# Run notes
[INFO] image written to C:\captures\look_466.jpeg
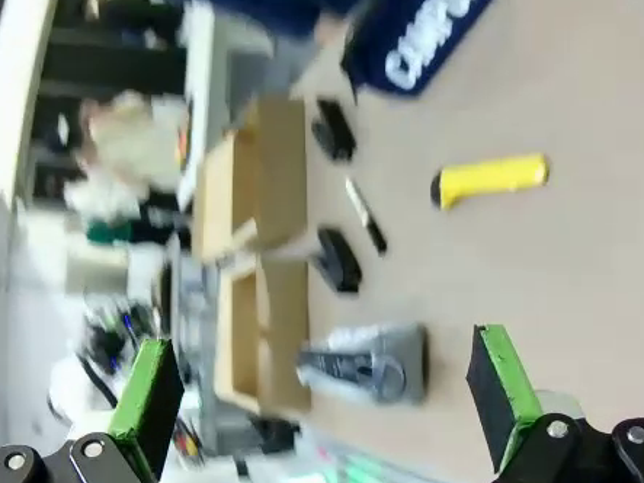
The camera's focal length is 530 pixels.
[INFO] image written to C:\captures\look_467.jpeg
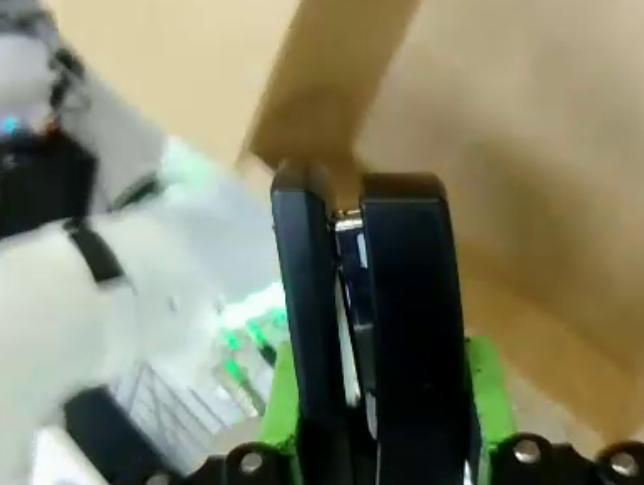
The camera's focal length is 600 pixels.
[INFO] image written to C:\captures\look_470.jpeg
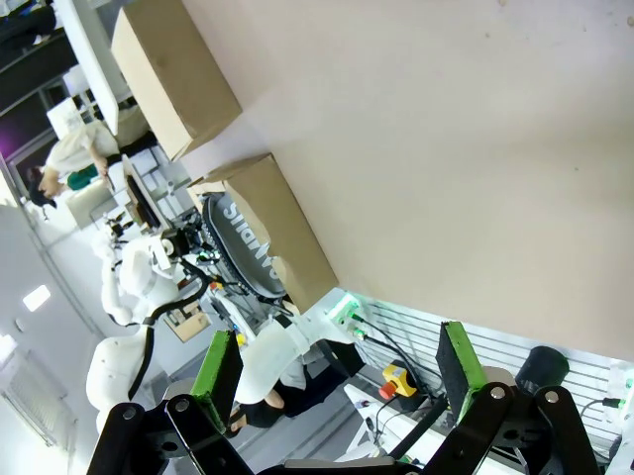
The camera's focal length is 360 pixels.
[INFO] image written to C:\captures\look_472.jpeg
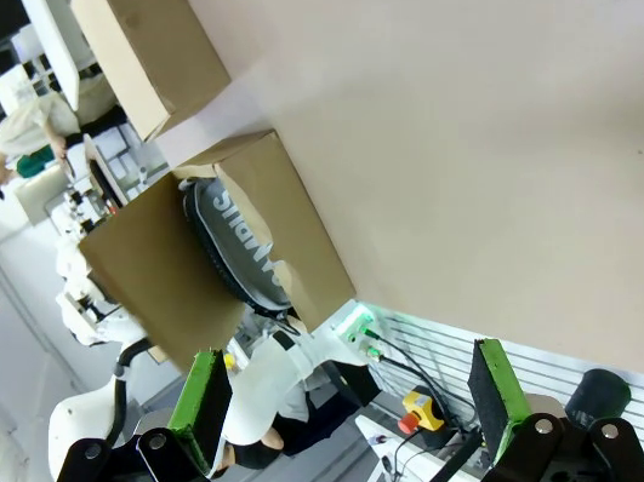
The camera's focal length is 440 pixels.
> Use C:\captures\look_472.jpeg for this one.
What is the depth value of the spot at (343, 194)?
Roughly 45.5 cm
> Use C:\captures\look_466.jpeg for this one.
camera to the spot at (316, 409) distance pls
Roughly 80.3 cm
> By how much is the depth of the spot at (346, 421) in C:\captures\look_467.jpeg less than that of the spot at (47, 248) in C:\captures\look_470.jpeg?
462.1 cm
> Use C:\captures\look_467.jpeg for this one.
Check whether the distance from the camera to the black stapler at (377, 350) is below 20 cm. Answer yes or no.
Yes
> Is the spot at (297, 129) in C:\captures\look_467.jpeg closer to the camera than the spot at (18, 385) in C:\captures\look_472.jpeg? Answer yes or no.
Yes
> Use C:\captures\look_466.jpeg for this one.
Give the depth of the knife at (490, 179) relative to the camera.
Roughly 44.6 cm
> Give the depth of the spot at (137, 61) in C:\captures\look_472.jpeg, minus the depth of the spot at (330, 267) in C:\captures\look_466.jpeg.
-27.7 cm
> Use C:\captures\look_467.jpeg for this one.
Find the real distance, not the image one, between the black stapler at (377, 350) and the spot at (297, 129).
Roughly 16.2 cm
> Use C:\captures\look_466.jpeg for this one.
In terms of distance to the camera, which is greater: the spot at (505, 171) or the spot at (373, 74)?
The spot at (373, 74)
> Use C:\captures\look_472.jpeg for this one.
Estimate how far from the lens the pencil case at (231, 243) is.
Roughly 58.8 cm
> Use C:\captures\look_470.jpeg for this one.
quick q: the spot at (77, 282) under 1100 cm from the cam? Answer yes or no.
Yes
